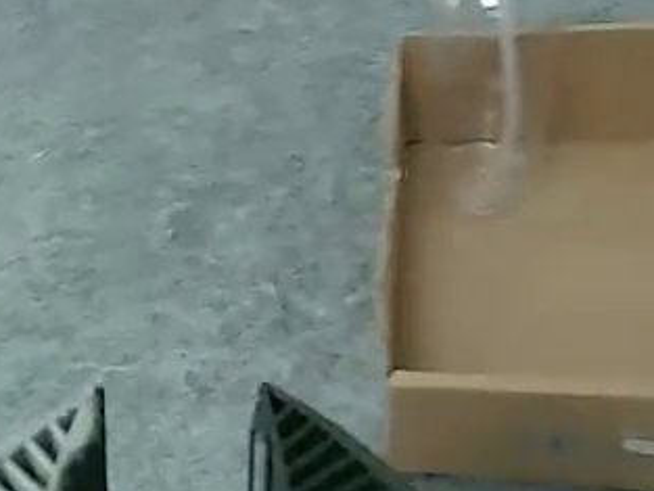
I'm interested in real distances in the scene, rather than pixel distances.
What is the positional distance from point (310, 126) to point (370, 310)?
0.083 metres

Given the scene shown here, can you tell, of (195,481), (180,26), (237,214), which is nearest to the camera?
(195,481)

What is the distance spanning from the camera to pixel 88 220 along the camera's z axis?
329 mm

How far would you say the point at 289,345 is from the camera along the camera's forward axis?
0.297m

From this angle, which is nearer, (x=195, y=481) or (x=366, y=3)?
(x=195, y=481)

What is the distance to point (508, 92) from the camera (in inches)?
14.00

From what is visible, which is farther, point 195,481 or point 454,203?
point 454,203

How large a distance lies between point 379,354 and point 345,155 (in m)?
0.082

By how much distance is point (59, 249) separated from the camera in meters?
0.322

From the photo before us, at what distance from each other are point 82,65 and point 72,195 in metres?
0.071

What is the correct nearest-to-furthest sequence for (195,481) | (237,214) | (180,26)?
(195,481), (237,214), (180,26)

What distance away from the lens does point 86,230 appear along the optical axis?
32.6 centimetres

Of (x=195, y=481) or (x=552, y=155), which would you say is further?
(x=552, y=155)

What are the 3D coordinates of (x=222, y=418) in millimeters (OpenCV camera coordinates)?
(-32, 53, 284)

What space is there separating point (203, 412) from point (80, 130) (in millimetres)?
132

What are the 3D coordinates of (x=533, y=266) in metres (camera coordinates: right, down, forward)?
(0.069, 0.007, 0.330)

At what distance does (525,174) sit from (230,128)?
10.8 cm

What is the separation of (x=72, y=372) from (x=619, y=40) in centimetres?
22.1

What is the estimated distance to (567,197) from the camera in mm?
348

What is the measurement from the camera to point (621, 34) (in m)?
0.346

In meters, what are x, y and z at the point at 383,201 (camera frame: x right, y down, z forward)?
(0.019, -0.015, 0.332)

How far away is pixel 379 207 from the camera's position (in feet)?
1.081

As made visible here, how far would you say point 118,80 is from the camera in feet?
1.224
